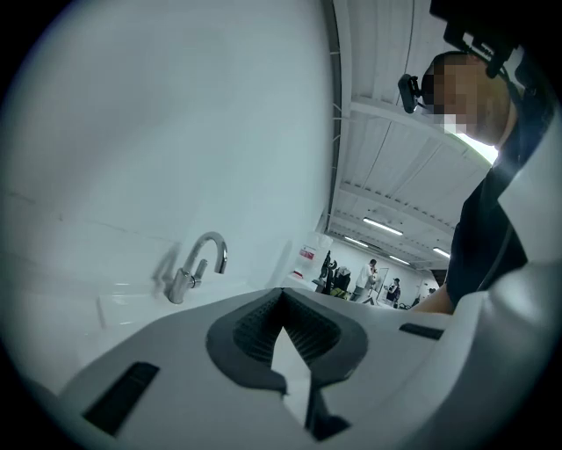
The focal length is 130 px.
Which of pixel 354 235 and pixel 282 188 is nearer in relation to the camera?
pixel 282 188

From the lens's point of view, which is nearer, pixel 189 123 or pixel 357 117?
pixel 189 123

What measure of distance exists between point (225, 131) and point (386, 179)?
2.898 meters

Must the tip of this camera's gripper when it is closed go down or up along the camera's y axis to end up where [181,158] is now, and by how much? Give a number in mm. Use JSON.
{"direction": "up", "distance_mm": 225}

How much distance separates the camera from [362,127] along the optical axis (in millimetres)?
1466

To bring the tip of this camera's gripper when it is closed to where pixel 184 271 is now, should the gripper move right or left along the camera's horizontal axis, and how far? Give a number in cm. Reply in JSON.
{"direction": "left", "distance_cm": 28.3}

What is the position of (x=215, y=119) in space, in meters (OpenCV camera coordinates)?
(-0.196, -0.314, 0.311)

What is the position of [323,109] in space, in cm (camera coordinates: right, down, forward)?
(41.4, -112.4, 102.8)

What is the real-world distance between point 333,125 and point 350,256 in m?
4.628

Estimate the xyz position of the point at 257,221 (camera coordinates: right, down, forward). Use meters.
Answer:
(-0.132, -0.012, 0.734)

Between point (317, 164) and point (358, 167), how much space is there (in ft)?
4.584

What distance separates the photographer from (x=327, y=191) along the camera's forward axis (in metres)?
2.781

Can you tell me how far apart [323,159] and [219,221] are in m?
1.654

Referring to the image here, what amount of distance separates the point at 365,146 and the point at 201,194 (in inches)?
94.44

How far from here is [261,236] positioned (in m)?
0.834

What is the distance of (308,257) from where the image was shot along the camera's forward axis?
1184 mm

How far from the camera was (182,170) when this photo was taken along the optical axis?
0.295 m

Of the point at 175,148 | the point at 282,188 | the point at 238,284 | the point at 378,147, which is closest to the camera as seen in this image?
the point at 175,148

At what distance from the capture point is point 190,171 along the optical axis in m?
0.319

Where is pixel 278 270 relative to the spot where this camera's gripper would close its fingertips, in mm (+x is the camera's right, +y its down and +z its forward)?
(-37, 483, 1381)

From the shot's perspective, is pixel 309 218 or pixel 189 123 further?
pixel 309 218

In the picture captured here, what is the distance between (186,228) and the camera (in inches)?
14.32

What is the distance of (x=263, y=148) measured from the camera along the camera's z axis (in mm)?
558

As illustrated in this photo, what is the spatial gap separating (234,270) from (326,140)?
67.90 inches

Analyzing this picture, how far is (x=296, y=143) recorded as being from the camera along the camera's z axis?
32.26 inches

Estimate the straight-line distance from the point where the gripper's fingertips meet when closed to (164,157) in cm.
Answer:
38.4

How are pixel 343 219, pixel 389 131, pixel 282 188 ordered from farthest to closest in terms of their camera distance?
1. pixel 343 219
2. pixel 389 131
3. pixel 282 188
